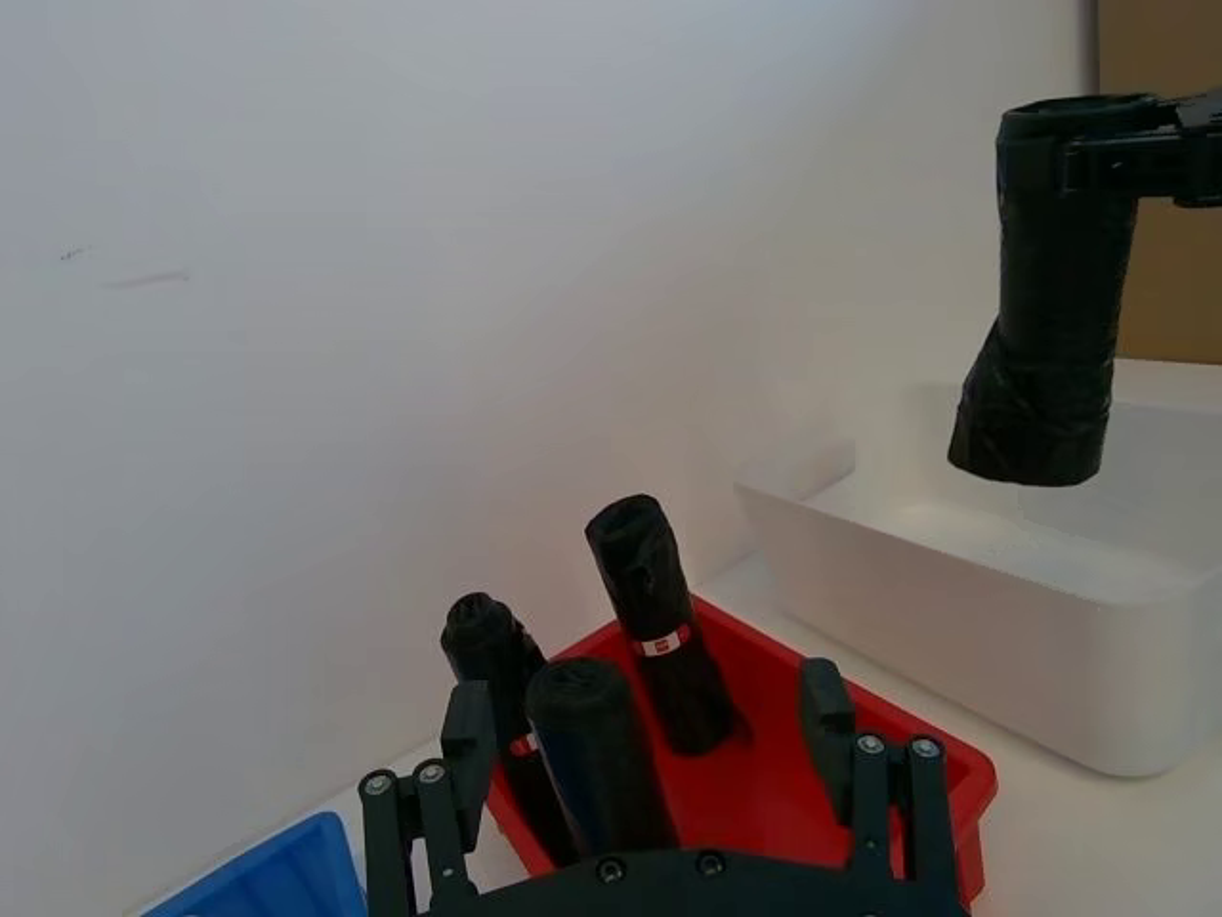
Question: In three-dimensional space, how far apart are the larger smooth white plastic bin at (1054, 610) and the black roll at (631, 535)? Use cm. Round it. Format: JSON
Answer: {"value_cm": 20}

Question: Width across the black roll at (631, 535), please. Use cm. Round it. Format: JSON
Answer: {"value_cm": 4}

